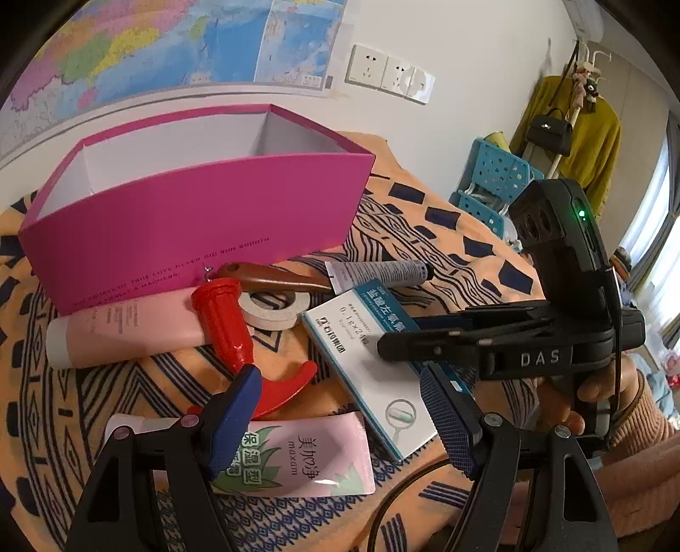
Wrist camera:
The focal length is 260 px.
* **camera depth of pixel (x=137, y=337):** 5.1in.
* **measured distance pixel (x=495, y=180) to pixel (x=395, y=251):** 27.8in.
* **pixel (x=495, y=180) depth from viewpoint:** 27.7in.
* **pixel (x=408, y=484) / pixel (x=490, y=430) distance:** 3.7in.
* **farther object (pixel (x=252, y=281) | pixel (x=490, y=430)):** Pixel (x=252, y=281).
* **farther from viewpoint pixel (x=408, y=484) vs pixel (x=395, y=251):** Pixel (x=395, y=251).
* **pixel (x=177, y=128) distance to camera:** 9.6in.
